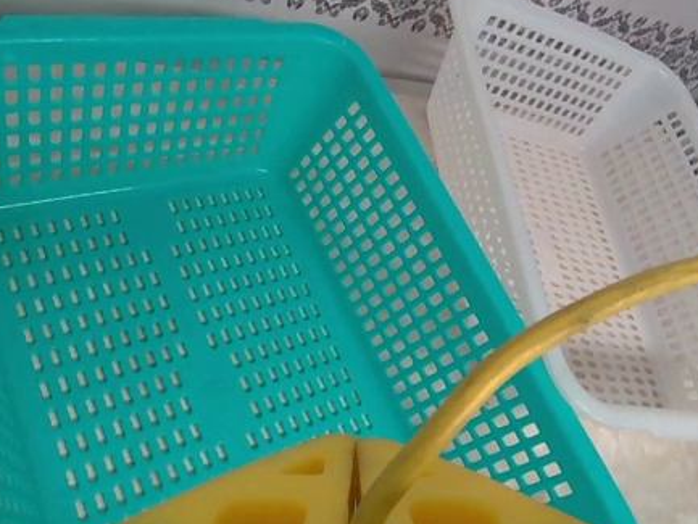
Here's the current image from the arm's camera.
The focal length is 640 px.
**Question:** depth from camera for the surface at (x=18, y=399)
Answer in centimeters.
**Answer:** About 30.6 centimetres.

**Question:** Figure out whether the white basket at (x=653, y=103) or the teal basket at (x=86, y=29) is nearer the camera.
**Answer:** The teal basket.

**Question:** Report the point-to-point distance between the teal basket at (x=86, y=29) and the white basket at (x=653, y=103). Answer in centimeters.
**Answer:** About 49.4 centimetres.

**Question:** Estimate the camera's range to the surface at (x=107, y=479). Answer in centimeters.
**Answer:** About 31.0 centimetres.

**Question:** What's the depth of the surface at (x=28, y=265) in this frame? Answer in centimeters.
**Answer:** About 34.1 centimetres.

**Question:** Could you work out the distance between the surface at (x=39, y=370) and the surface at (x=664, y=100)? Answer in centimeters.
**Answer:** About 54.9 centimetres.

